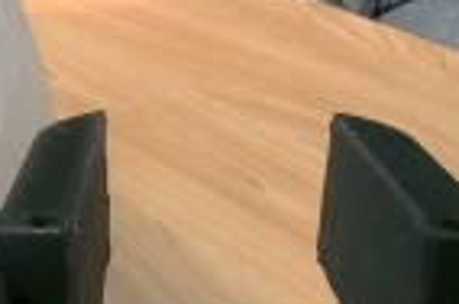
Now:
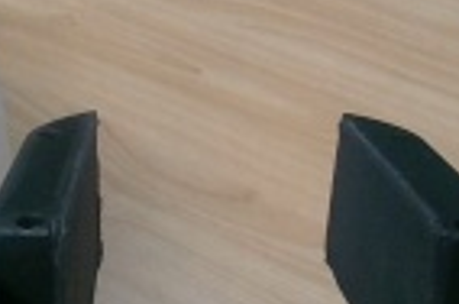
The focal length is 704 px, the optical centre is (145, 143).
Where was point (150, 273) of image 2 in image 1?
out of view
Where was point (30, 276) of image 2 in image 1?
on the gripper
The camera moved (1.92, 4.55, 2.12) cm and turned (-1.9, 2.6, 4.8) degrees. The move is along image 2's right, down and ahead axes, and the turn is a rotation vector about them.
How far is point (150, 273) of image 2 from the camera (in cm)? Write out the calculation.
In image 1: out of view, so can't triangulate
Depth by eye ≈ 28.7 cm
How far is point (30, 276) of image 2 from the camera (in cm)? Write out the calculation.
In image 1: it moves with the camera, so can't triangulate
Depth by eye ≈ 7.6 cm
